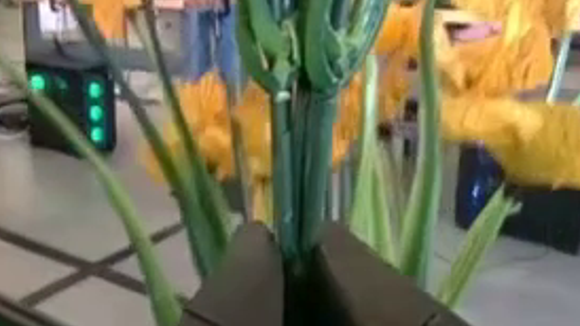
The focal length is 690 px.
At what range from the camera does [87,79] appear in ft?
11.096

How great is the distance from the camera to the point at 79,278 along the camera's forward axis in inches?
89.02

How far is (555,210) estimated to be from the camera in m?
2.776

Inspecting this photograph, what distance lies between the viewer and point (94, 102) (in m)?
3.414

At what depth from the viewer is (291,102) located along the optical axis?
0.100m

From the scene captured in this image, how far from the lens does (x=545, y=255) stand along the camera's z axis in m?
2.686

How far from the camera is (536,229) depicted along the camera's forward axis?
9.211 ft

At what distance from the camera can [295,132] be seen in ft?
0.330

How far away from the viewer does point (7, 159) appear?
3.377 meters
